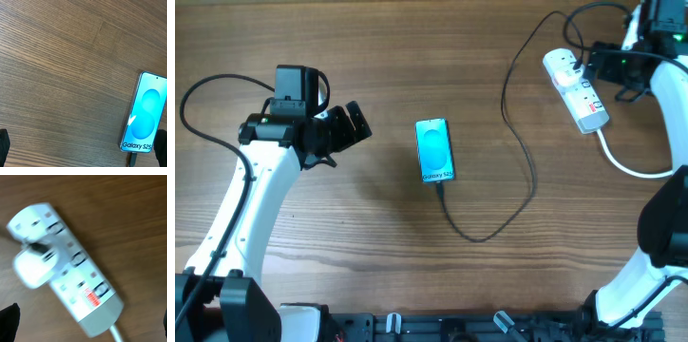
the white adapter located at (x=33, y=265) depth estimate: 18.5 cm.
the white adapter located at (x=33, y=265) → the point at (x=35, y=197) length: 12.2 cm.
distance from camera to the point at (x=152, y=276): 22.5 cm.
the point at (x=138, y=212)–the point at (x=91, y=275) distance: 12.1 cm.
the point at (x=62, y=254) to the point at (x=45, y=313) straight line: 11.4 cm.
viewer distance to the point at (x=91, y=275): 21.2 cm.
